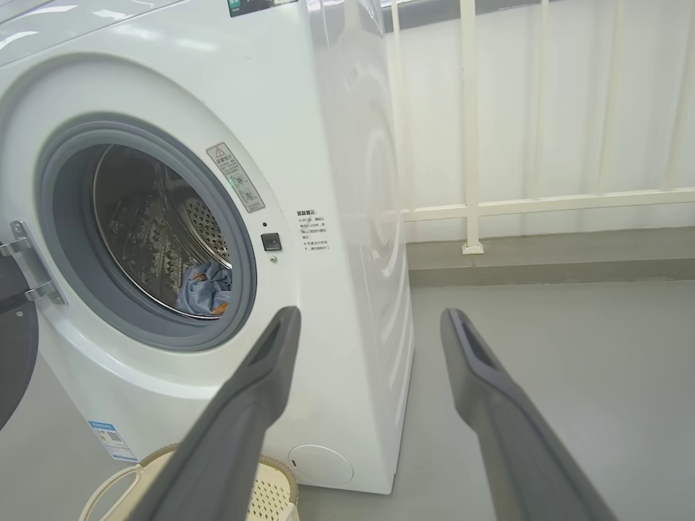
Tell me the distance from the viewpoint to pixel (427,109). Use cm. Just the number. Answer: 104.4
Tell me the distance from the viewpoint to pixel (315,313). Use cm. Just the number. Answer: 42.9
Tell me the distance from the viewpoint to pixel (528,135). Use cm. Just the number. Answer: 102.5
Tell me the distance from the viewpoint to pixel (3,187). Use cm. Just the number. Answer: 49.0
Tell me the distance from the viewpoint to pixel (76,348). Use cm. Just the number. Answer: 58.0
